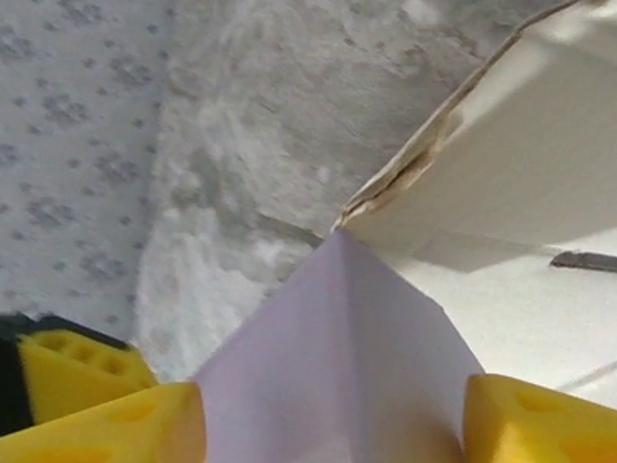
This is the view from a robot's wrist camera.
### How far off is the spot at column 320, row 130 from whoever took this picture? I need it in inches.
14.8

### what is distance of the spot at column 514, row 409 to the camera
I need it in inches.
3.1

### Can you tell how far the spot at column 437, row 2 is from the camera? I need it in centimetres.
29.0

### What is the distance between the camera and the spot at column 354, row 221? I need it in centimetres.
10.7

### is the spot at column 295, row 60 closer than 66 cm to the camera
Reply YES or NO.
YES

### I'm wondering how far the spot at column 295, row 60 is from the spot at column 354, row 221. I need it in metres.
0.327

